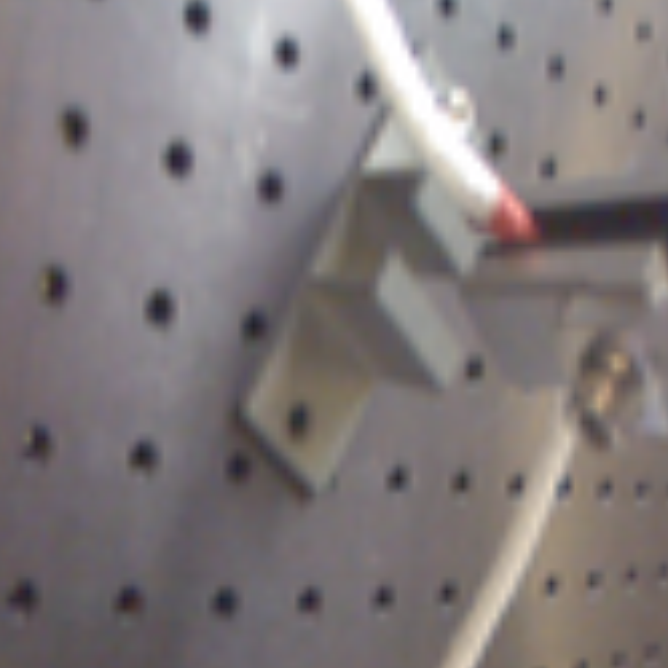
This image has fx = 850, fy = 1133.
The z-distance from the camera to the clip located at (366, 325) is 20 cm.
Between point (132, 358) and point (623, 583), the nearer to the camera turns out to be point (132, 358).
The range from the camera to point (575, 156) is 27 cm.
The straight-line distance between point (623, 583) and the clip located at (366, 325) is 16 cm.
